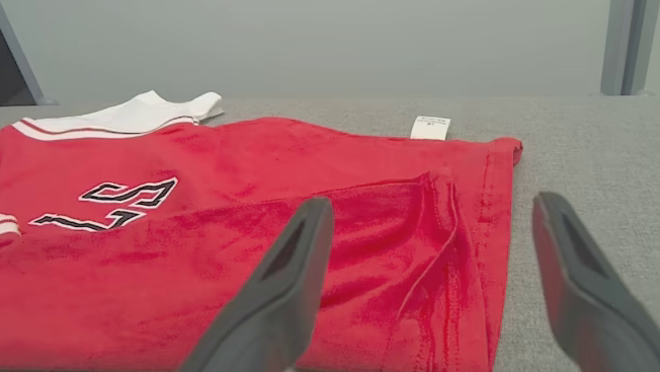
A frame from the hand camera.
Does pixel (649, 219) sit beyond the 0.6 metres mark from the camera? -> no
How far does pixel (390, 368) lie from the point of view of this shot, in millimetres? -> approximately 198 millimetres
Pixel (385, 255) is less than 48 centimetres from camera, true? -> yes
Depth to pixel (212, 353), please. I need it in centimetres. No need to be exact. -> approximately 7 centimetres
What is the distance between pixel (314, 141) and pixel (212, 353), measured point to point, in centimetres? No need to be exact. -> approximately 29 centimetres
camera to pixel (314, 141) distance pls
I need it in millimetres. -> approximately 362 millimetres
